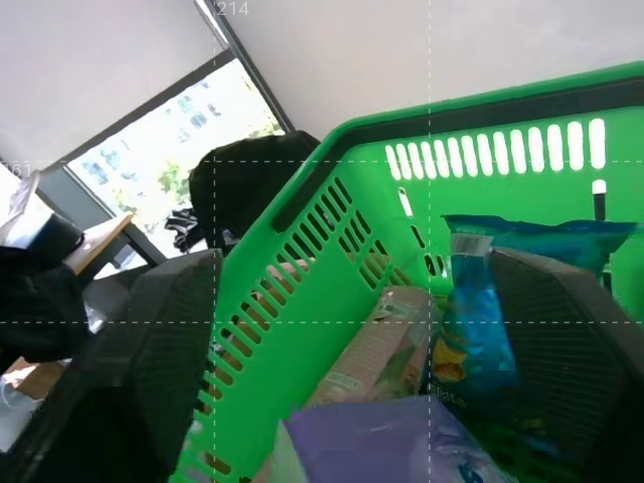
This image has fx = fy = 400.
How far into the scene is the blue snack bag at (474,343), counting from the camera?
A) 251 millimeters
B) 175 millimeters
A

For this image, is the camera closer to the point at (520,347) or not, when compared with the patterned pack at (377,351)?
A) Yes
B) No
A

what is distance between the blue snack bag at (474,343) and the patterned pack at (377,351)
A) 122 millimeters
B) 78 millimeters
B

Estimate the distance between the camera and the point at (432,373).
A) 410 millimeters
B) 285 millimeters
B

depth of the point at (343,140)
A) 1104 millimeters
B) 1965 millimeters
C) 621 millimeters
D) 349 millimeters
D

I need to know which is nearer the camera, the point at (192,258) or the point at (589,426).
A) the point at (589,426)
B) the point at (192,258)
A

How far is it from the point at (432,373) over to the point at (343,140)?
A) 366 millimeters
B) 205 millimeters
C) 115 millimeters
B

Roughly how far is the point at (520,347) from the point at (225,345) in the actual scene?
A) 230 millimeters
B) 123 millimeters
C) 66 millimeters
A

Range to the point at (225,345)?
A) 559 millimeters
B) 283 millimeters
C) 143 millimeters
B

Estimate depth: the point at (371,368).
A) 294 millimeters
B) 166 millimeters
A

